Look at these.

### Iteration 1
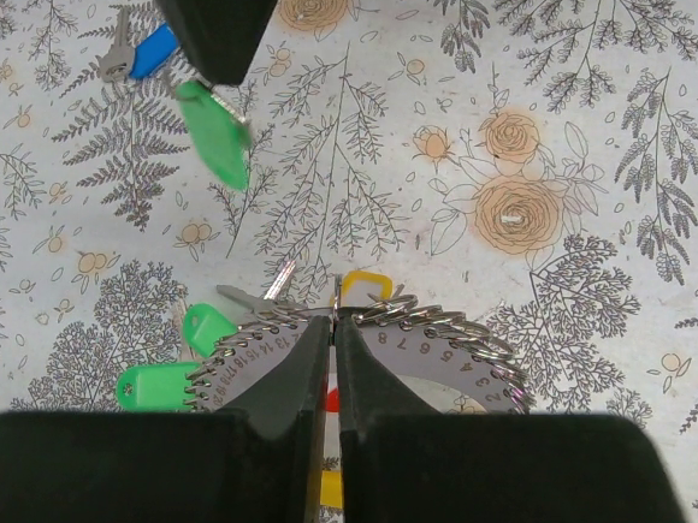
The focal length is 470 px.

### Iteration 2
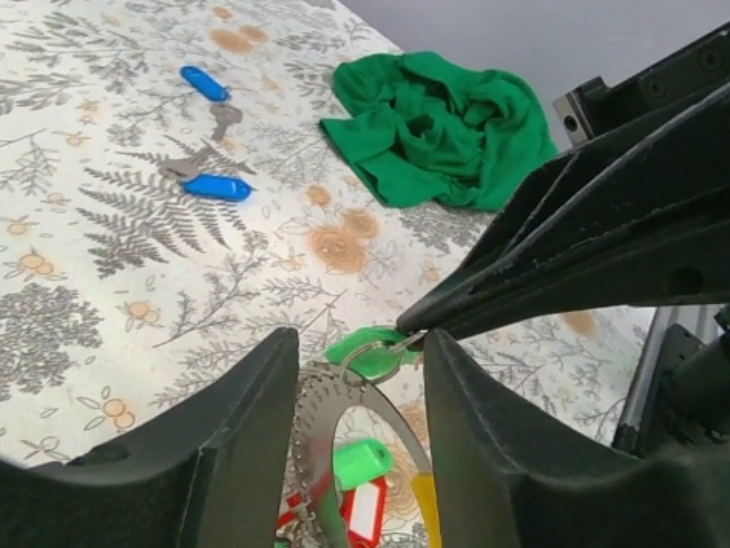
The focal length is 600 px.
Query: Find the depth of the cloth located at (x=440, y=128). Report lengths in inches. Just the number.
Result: 20.8
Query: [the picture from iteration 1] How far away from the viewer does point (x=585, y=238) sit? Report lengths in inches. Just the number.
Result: 8.6
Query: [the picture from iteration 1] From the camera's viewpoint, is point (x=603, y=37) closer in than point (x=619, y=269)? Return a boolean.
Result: false
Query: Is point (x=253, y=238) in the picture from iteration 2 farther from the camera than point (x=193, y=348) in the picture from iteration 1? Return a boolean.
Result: true
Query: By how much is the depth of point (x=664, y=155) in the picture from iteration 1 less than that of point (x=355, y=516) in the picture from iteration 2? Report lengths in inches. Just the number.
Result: 2.8
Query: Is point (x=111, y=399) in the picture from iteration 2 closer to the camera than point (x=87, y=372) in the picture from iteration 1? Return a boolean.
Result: false
